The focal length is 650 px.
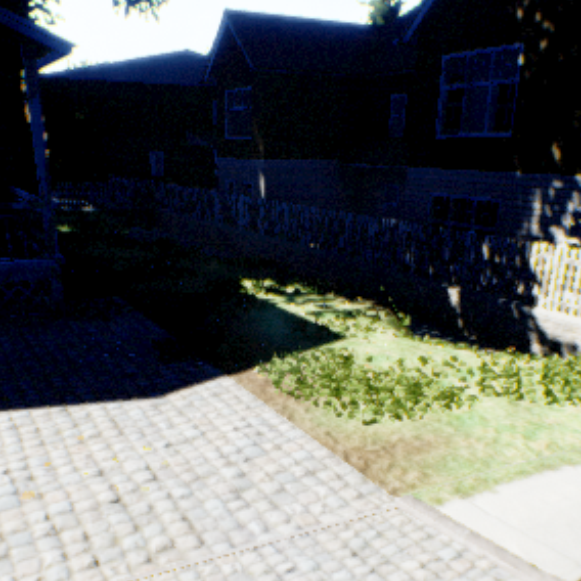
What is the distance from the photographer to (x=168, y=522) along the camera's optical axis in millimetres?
5382

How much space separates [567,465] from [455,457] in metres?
1.11

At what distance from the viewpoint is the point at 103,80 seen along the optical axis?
48.3 m

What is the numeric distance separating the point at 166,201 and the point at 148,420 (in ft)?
90.1

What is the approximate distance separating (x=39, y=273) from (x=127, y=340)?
2591 millimetres

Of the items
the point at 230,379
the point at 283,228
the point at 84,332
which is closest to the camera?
the point at 230,379

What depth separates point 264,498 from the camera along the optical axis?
5.84 meters

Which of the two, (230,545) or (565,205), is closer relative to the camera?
(230,545)

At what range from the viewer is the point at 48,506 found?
5613 millimetres

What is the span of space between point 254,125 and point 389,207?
11.9 metres

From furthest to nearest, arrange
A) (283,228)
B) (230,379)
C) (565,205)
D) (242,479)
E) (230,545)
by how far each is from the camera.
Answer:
(283,228) > (565,205) > (230,379) > (242,479) > (230,545)

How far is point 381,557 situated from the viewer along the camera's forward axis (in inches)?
192

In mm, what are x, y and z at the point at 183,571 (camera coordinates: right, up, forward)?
(-832, -2166, 4676)

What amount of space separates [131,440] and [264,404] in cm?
187

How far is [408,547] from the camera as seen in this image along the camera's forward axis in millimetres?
5042

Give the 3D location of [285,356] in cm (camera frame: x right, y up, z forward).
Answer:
(-10, -112, 1029)

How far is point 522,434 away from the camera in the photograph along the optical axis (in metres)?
7.44

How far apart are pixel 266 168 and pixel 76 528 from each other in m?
25.6

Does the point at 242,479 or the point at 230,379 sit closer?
the point at 242,479

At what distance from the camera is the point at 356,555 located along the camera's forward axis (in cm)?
492

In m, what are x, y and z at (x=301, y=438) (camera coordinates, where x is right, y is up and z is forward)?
(0.12, -1.71, 7.20)

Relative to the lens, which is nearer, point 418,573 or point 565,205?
point 418,573

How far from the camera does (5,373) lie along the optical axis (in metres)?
9.25
